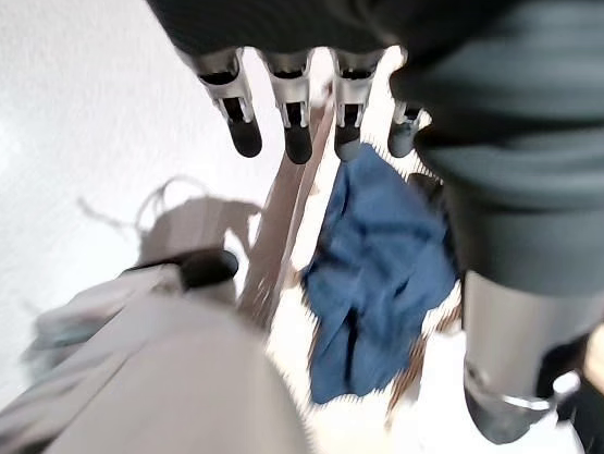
(1) Let me check the distance from the spot at pixel x=547, y=246 to the spot at pixel x=29, y=93. In inches, please. Reply in plain English.
Solution: The distance from the spot at pixel x=547, y=246 to the spot at pixel x=29, y=93 is 29.4 inches.
(2) Is the separation between the spot at pixel x=508, y=124 and the camera under 4.6 inches? (Y/N)
Solution: Y
(3) Which would the camera see as farther away: the spot at pixel x=0, y=228 or the spot at pixel x=547, y=246? Reply in plain English.
Solution: Checking the spot at pixel x=0, y=228 against the spot at pixel x=547, y=246, the farther from the camera turns out to be the spot at pixel x=0, y=228.
(4) Which lies at a shorter distance from the camera: the spot at pixel x=263, y=267 or the spot at pixel x=130, y=404? Reply in plain English.
Solution: Between the spot at pixel x=263, y=267 and the spot at pixel x=130, y=404, the lens is nearest to the spot at pixel x=130, y=404.
(5) what is distance between the spot at pixel x=245, y=396 and the spot at pixel x=263, y=267
In inches, please. Reply in plain English.
Solution: Between the spot at pixel x=245, y=396 and the spot at pixel x=263, y=267, the distance is 18.1 inches.
